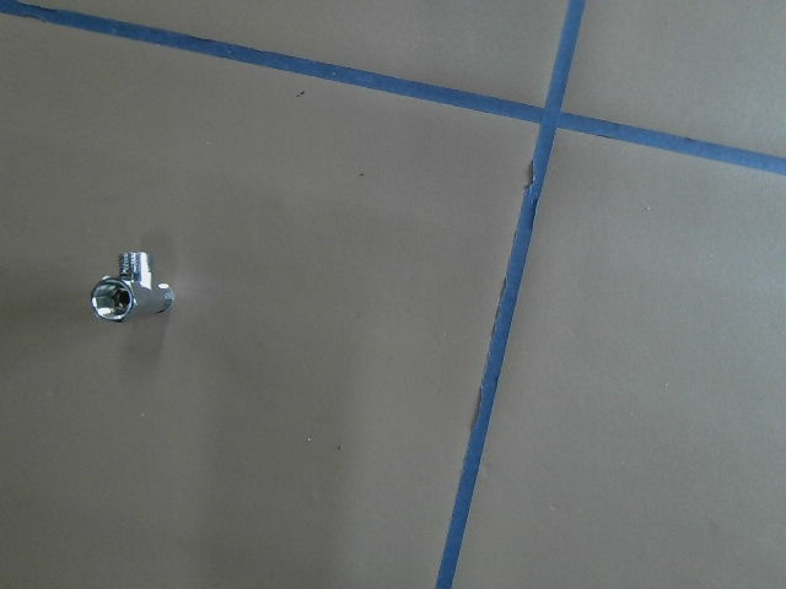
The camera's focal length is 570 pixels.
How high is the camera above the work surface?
36.7 centimeters
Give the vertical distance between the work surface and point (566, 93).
0.0 centimeters
